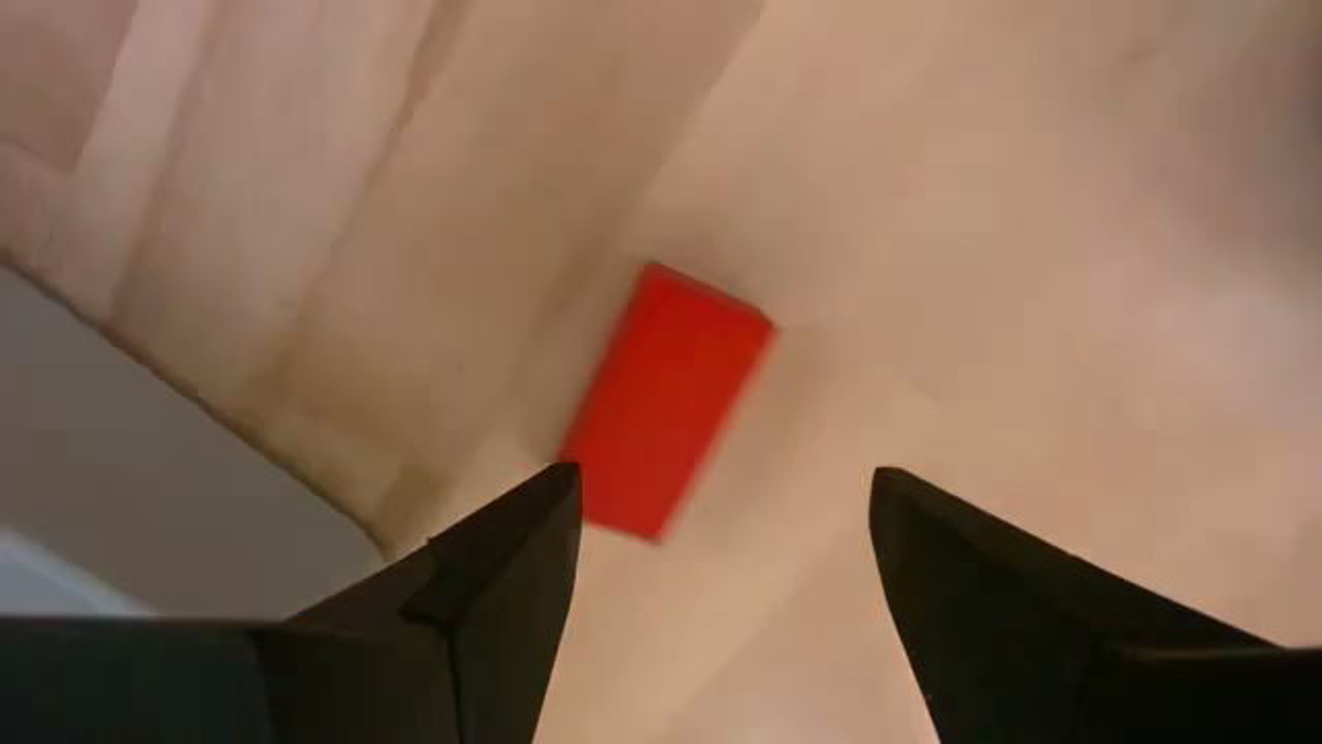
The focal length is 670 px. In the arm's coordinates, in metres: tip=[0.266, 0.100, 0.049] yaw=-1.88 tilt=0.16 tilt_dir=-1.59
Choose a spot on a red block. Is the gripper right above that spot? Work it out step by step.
Red block: pixel (690, 339)
Going straight down, the gripper lands at: (679, 398)
Error right in the picture ~ 0.003 m
Error up in the picture ~ 0.014 m
Picture right, in the arm's axes = (cos(yaw), sin(yaw)) = (cos(-1.88), sin(-1.88)) = (-0.304, -0.953)
Picture up, in the arm's axes = (-sin(yaw), cos(yaw)) = (0.953, -0.304)
Move = error right * picture right + error up * picture up = 0.003 * (-0.304, -0.953) + 0.014 * (0.953, -0.304) = (0.012, -0.007) m
Goal = tip + move = (0.266, 0.100) + (0.012, -0.007) = (0.278, 0.093) m
Length of the move = sqrt(0.012**2 + (-0.007)**2) = 0.014 m
Lined up (within 0.02 m)? 0.014 < 0.02, so yes
